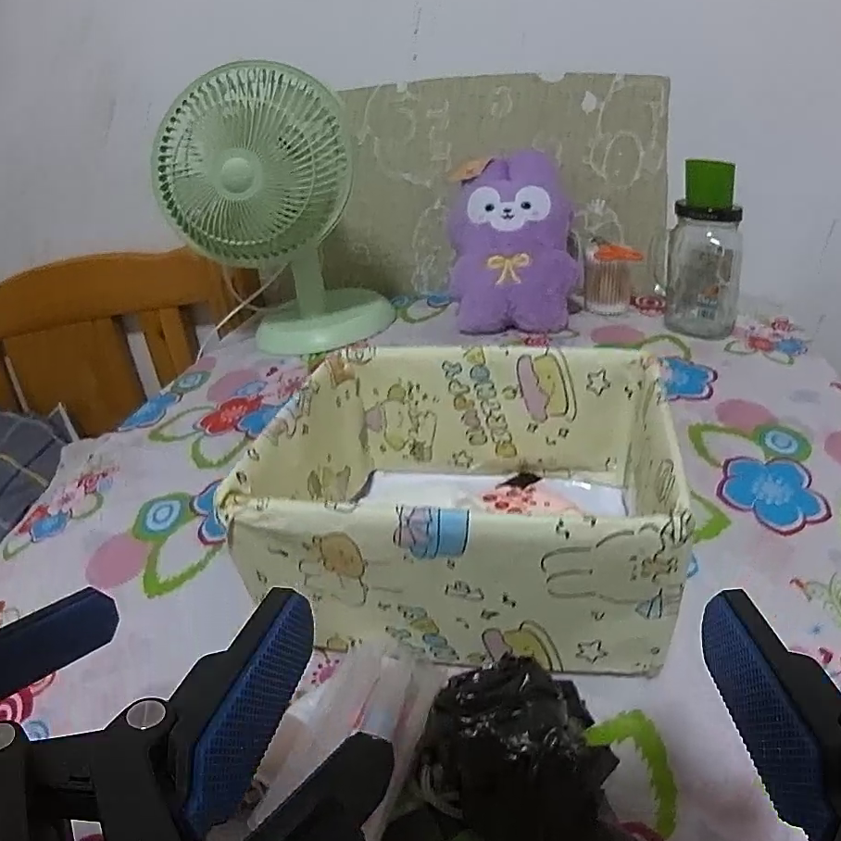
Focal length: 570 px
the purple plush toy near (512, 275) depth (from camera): 57 centimetres.
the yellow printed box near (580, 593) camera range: 22 centimetres.
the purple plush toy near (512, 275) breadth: 13 centimetres.
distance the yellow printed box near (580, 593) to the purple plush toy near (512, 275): 42 centimetres.
